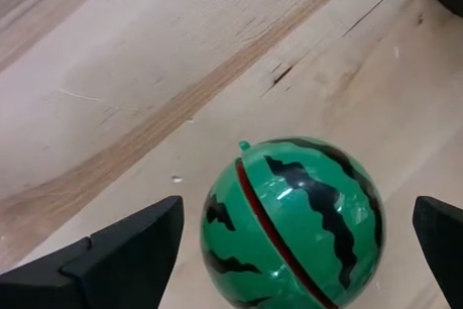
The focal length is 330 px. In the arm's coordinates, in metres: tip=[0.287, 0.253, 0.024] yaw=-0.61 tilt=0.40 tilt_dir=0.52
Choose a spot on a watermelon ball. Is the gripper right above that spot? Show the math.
Watermelon ball: pixel (293, 220)
Going straight down, the gripper lands at: (306, 213)
Error right in the picture: about -0.010 m
Error up in the picture: about 0.002 m
Picture right, in the arm's axes = (cos(yaw), sin(yaw)) = (cos(-0.61), sin(-0.61)) = (0.820, -0.573)
Picture up, in the arm's axes = (-sin(yaw), cos(yaw)) = (0.573, 0.820)
Move = error right * picture right + error up * picture up = -0.010 * (0.820, -0.573) + 0.002 * (0.573, 0.820) = (-0.007, 0.007) m
Goal = tip + move = (0.287, 0.253) + (-0.007, 0.007) = (0.280, 0.260) m
Distance to move = sqrt((-0.007)^2 + 0.007^2) = 0.010 m
Lined up (within 0.02 m)? 0.010 < 0.02, so yes
